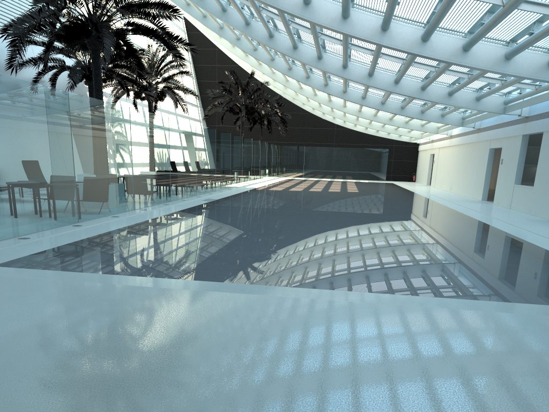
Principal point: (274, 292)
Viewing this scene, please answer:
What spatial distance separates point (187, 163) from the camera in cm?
1691

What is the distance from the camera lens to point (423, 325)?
443 centimetres

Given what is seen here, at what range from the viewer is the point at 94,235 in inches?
351

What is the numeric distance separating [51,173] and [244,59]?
22.8 m

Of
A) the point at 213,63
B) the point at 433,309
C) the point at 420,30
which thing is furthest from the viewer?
the point at 213,63

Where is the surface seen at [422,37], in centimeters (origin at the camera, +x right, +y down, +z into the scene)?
(338, -584, 1070)

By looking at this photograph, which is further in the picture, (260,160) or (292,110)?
(292,110)

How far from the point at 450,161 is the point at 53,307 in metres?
27.7

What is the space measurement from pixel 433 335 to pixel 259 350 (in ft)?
5.32

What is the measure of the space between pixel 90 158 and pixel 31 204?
2370 millimetres

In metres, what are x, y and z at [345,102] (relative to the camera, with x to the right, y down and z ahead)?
(3.97, -10.72, 26.35)

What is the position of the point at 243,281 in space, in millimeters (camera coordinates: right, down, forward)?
(-395, -149, 5993)

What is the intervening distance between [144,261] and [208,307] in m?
2.58

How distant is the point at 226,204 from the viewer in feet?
52.3

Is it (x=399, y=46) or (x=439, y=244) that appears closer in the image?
(x=439, y=244)

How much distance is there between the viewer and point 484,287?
612cm

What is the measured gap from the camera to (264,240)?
905 centimetres

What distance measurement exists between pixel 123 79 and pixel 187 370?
57.3 feet

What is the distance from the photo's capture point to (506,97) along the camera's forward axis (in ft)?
53.1

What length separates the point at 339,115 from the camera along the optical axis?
112ft

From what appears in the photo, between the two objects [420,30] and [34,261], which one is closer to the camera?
[34,261]

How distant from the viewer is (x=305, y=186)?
28115mm

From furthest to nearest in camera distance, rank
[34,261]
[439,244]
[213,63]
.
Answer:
[213,63]
[439,244]
[34,261]
